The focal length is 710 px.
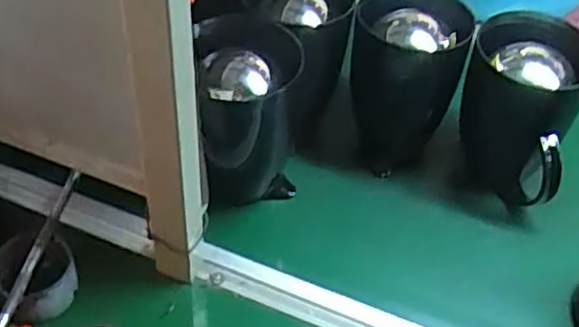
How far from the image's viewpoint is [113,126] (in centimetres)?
74.3

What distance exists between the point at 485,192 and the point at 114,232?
455mm

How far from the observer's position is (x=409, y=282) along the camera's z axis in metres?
0.829

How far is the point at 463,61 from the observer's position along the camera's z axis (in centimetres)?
74.4

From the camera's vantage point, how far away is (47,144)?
0.729m

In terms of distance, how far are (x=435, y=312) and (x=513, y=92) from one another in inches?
10.55

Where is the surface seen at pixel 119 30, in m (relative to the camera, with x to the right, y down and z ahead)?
(-0.145, -0.113, 0.609)

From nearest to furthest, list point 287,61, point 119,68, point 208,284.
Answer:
point 119,68 → point 208,284 → point 287,61

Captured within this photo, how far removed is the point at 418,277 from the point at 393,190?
4.39 inches

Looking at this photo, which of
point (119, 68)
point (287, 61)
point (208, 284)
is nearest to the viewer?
point (119, 68)

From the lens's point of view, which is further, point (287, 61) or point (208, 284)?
point (287, 61)

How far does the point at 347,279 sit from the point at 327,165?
0.140 metres

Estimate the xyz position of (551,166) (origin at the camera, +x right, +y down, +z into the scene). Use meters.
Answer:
(0.282, 0.003, 0.753)

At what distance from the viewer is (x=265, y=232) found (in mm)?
806

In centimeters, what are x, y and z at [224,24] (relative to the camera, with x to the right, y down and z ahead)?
(-6.8, -14.4, 73.6)

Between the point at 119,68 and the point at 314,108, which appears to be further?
the point at 314,108

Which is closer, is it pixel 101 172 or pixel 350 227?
pixel 101 172

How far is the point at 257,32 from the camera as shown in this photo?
30.10 inches

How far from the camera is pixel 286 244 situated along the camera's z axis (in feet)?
2.670

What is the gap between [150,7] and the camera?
0.566 metres

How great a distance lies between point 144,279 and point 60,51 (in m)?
0.239

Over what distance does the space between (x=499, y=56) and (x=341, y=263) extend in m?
0.295

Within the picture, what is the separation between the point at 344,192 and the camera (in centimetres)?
85.8
